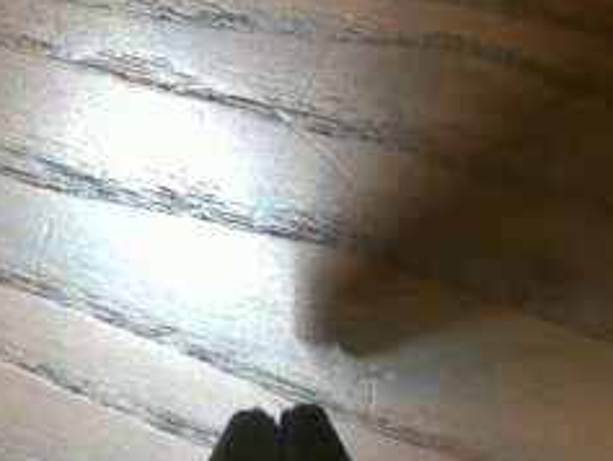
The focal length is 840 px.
Question: Give the range difference of the spot at pixel [156, 441] relative to the spot at pixel [433, 249].
A: 0.015 m
B: 0.026 m
Answer: B

Question: Need depth of the spot at pixel [487, 426] from the camera.
A: 0.058 m
B: 0.031 m
C: 0.107 m
D: 0.199 m
Answer: C

Question: how far is it the spot at pixel [156, 441] to the spot at pixel [409, 374]
A: 0.074 m
B: 0.022 m
C: 0.012 m
D: 0.040 m
Answer: D

